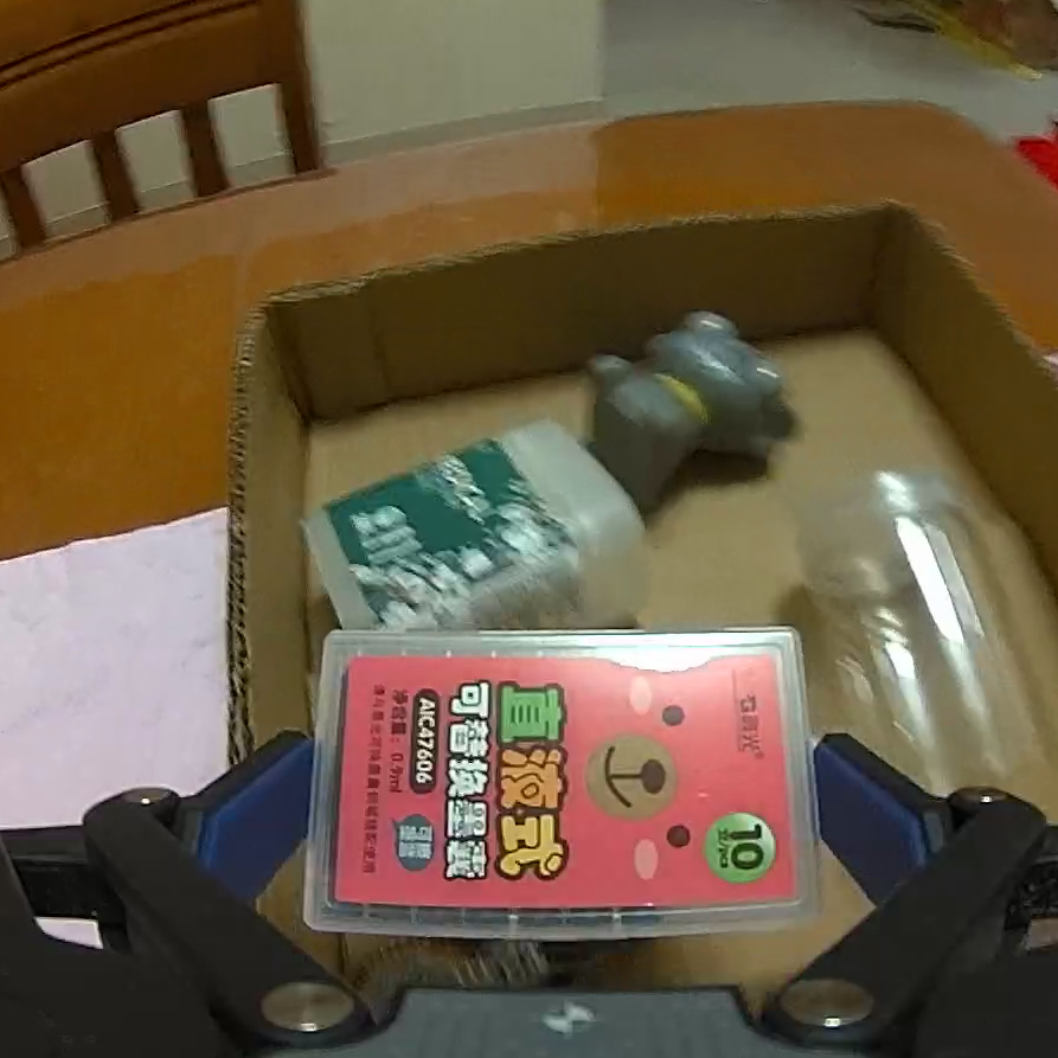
[request] How long is the red label at (520, 780) please?
(A) 2.1 cm (B) 7.2 cm (C) 3.9 cm (D) 1.1 cm
[reply] B
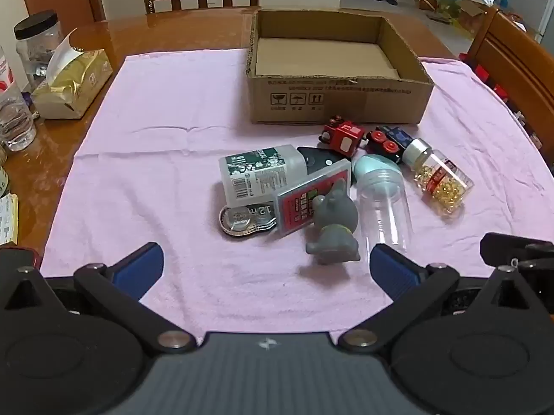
[request] How long is the white bottle at (253, 177) please?
(A) 1.4 cm (B) 4.6 cm (C) 2.5 cm (D) 8.2 cm
[reply] D
